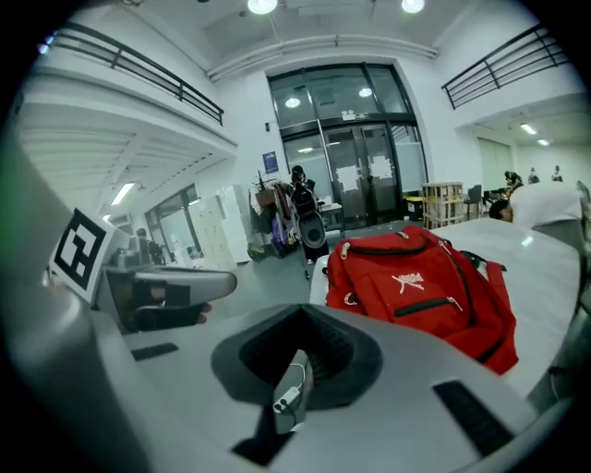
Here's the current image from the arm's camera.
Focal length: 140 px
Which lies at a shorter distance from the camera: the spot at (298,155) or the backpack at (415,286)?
The backpack at (415,286) is nearer the lens.
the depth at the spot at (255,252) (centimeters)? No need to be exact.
Close to 276 centimeters.
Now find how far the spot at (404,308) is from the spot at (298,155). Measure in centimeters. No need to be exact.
That's roughly 339 centimeters.
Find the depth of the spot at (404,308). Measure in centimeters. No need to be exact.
19 centimeters from the camera.
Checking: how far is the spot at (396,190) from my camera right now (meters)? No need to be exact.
It's about 2.94 meters away.
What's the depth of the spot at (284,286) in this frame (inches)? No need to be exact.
About 70 inches.
